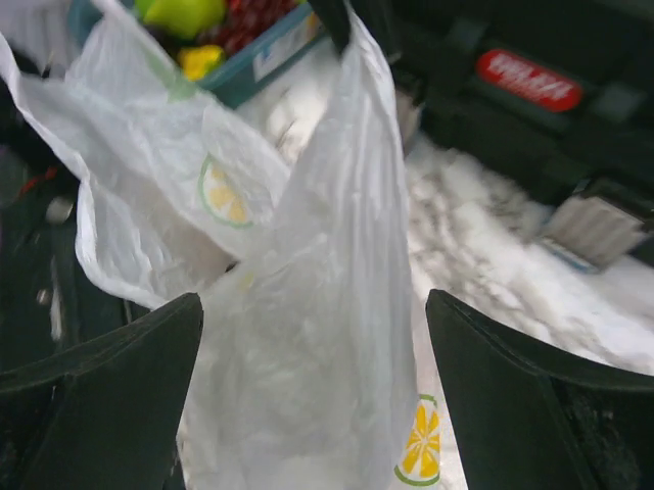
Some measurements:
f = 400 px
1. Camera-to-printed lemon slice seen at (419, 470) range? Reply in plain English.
Around 327 mm.
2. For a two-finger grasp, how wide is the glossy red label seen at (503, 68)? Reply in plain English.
27 mm or so.
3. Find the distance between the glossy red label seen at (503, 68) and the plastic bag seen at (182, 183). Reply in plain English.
Approximately 261 mm.
